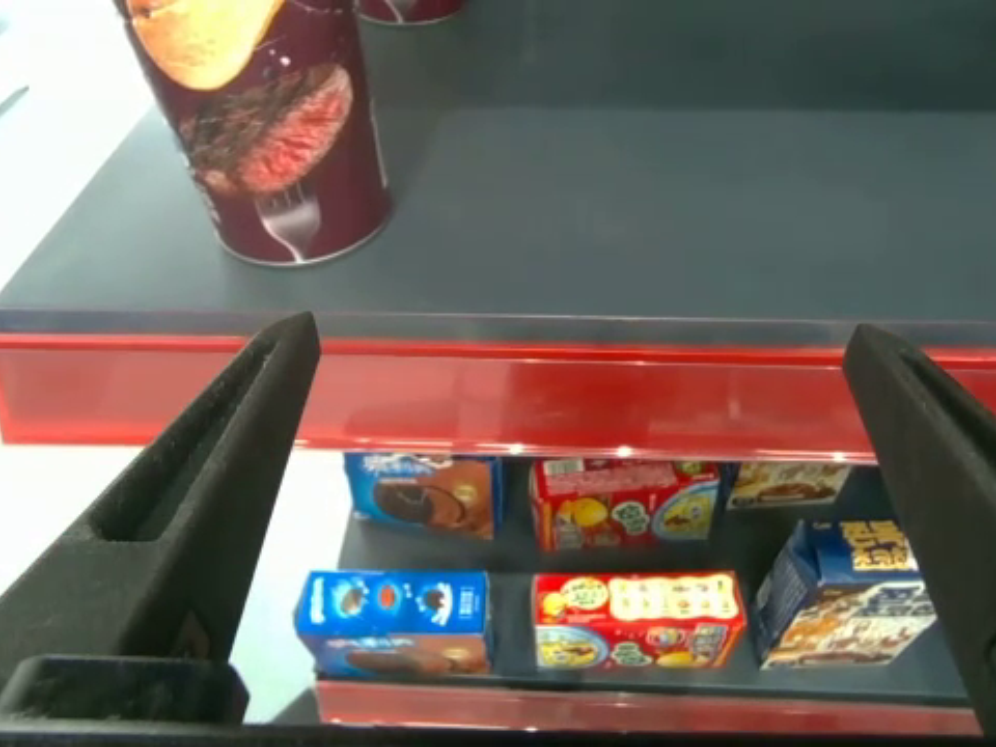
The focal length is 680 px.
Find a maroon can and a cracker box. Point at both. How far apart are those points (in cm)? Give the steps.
Maroon can: pixel (252, 63), depth ≈ 18.2 cm
Cracker box: pixel (621, 619), depth ≈ 47.3 cm
Difference across the image ≈ 28.9 cm
Depth difference = 47.3 − 18.2 = 29.1 cm
Distance = √(difference across the image² + depth difference²) = √(28.9² + 29.1²) = 41.0 cm
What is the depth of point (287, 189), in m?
0.21
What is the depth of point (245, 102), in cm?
19.0
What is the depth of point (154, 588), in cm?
7.3
